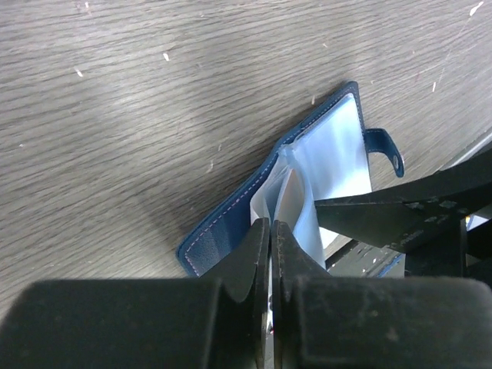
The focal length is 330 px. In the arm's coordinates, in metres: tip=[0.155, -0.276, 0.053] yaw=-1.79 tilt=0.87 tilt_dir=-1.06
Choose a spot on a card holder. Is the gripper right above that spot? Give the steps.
Card holder: pixel (318, 155)
Going straight down, the gripper lands at: (224, 204)
Gap right in the picture ≈ 0.066 m
Gap up in the picture ≈ 0.016 m
Picture right, in the arm's axes = (cos(yaw), sin(yaw)) = (cos(-1.79), sin(-1.79)) = (-0.217, -0.976)
Picture up, in the arm's axes = (-sin(yaw), cos(yaw)) = (0.976, -0.217)
Move = gap right * picture right + gap up * picture up = 0.066 * (-0.217, -0.976) + 0.016 * (0.976, -0.217) = (0.001, -0.068) m
Goal = tip + move = (0.155, -0.276) + (0.001, -0.068) = (0.156, -0.344) m
Distance to move = sqrt(0.001^2 + (-0.068)^2) = 0.068 m
Lined up (within 0.02 m)? 0.068 >= 0.02, so no
